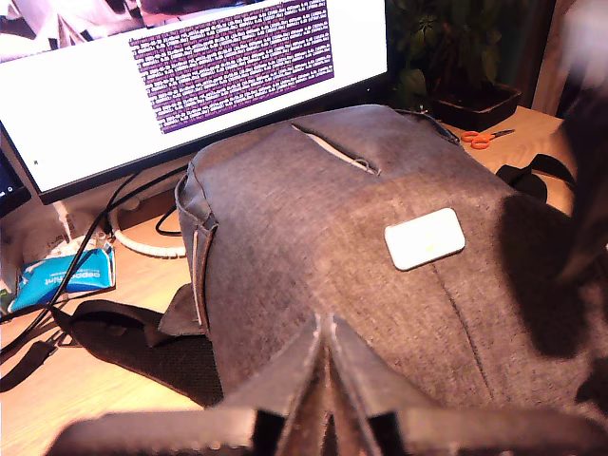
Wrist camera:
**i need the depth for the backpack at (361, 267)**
The depth of the backpack at (361, 267) is 26.6 cm.

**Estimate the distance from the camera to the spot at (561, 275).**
The spot at (561, 275) sits 24.9 cm from the camera.

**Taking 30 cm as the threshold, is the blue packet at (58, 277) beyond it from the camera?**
yes

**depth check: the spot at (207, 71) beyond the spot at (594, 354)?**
yes

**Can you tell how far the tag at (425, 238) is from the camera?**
Judging by eye, the tag at (425, 238) is 27.4 cm from the camera.

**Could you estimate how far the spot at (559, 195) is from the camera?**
The camera depth at the spot at (559, 195) is 59.1 cm.

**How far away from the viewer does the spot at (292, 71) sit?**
The spot at (292, 71) appears at a camera distance of 61.2 cm.

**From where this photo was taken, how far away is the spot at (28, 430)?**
From where the picture was taken, the spot at (28, 430) is about 40.1 cm away.

